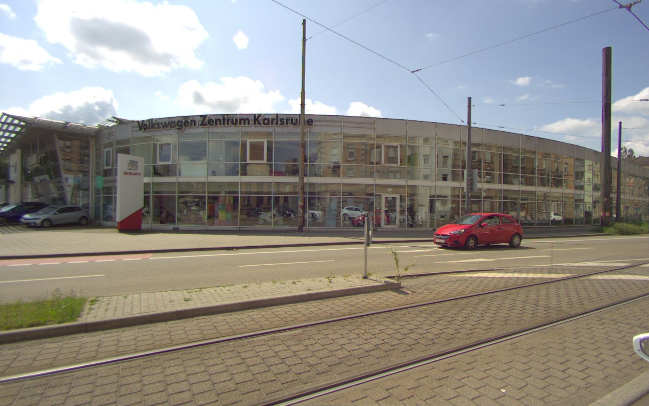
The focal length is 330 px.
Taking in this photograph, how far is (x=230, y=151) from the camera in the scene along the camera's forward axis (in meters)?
26.7

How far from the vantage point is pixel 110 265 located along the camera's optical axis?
900cm

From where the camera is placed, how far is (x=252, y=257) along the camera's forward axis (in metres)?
10.4

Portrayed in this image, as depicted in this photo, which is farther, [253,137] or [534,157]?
[534,157]

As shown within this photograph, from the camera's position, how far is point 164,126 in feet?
72.9

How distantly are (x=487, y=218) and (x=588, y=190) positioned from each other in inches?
1020

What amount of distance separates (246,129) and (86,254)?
495 inches

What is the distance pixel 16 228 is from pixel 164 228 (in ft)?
28.6

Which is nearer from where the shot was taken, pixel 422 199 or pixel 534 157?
pixel 422 199

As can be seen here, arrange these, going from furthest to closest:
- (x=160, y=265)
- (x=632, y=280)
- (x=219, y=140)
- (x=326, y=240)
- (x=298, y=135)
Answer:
(x=219, y=140), (x=298, y=135), (x=326, y=240), (x=160, y=265), (x=632, y=280)

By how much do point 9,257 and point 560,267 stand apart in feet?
53.6

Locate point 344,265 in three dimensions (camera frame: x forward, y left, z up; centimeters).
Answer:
(889, -46, -154)

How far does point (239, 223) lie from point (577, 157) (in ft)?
106

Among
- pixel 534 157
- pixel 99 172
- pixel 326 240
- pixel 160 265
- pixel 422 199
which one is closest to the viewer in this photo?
pixel 160 265

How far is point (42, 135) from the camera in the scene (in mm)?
27782

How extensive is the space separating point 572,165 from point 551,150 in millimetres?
11925

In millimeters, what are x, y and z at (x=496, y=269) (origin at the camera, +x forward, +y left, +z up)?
(8302, -4214, -1526)

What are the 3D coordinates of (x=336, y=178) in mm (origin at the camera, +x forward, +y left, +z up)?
(21390, -592, 1668)

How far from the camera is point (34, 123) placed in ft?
79.5

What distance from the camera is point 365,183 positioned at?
22442mm

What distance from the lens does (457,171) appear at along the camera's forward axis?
23448mm

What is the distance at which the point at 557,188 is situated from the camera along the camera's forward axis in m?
28.6

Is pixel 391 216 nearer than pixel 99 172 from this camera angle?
Yes
